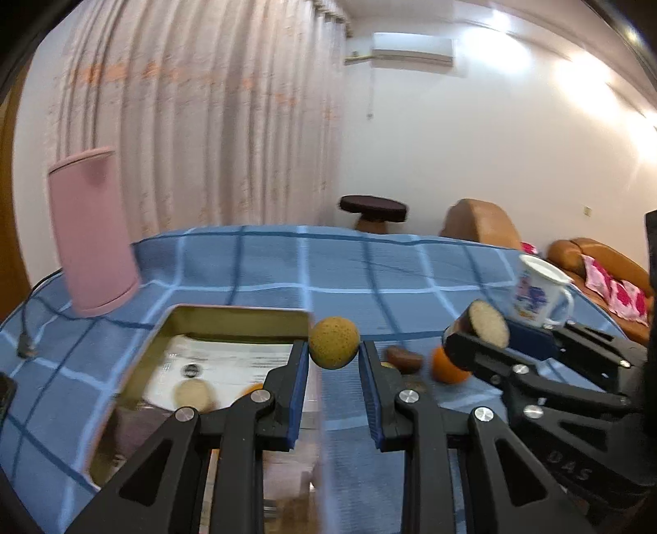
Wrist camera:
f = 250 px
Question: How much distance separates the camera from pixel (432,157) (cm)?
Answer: 209.2 centimetres.

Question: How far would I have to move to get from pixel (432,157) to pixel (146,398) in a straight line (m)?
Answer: 2.605 metres.

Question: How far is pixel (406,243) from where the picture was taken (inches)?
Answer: 17.1 inches.

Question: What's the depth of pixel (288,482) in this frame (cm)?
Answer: 12.9 centimetres.

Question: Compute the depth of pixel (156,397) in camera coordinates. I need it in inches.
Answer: 6.4 inches.

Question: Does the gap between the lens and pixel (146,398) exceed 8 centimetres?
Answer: Yes.

